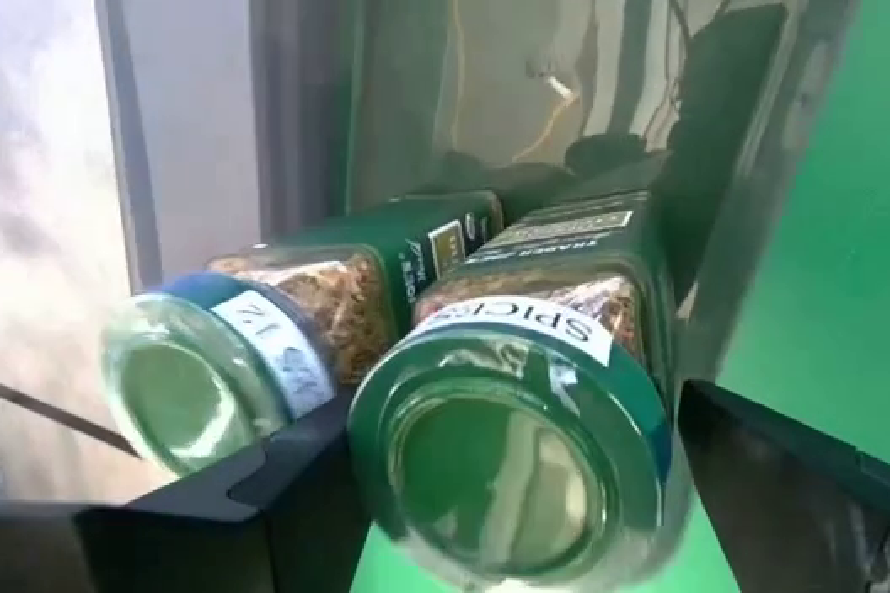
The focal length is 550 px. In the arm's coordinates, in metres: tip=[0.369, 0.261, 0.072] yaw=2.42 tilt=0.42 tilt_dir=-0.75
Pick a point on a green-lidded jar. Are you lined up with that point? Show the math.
Green-lidded jar: at (218, 361)
Going straight down, the gripper lands at: (540, 404)
Error right in the image ~ -0.039 m
Error up in the image ~ 0.019 m
Image right, in the arm's axes = (cos(yaw), sin(yaw)) = (cos(2.42), sin(2.42)) = (-0.751, 0.661)
Image up, in the arm's axes = (-sin(yaw), cos(yaw)) = (-0.661, -0.751)
Move = error right * image right + error up * image up = -0.039 * (-0.751, 0.661) + 0.019 * (-0.661, -0.751) = (0.017, -0.040) m
New position = tip + move = (0.369, 0.261) + (0.017, -0.040) = (0.386, 0.221) m
Length of the move = sqrt(0.017**2 + (-0.040)**2) = 0.043 m
Lined up (within 0.02 m)? 0.043 >= 0.02, so no
